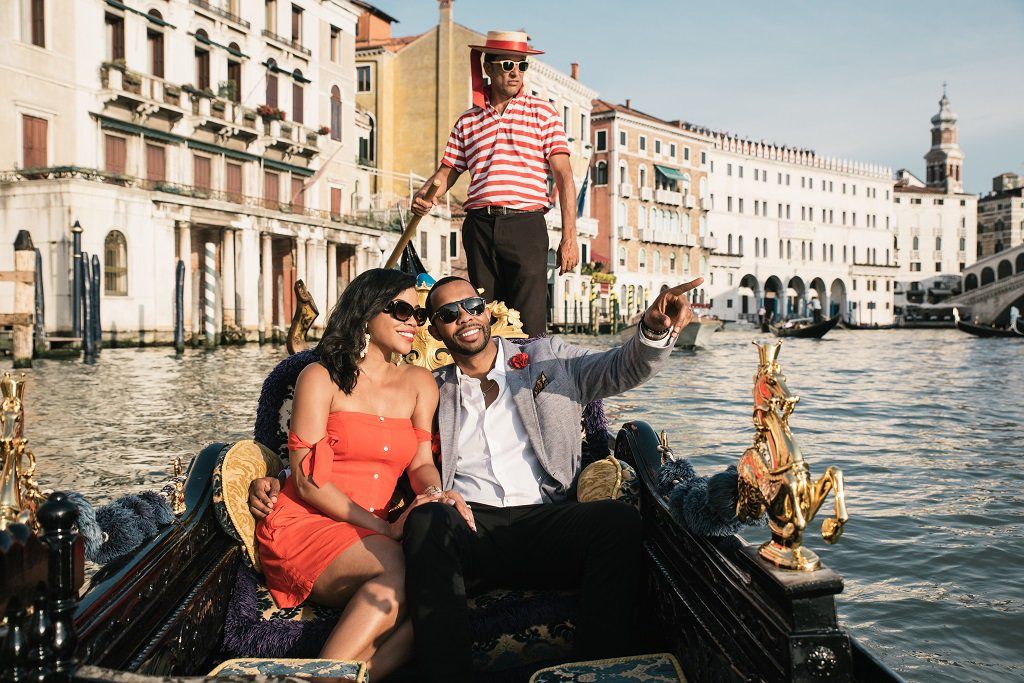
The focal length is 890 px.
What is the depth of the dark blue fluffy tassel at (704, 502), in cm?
162.2
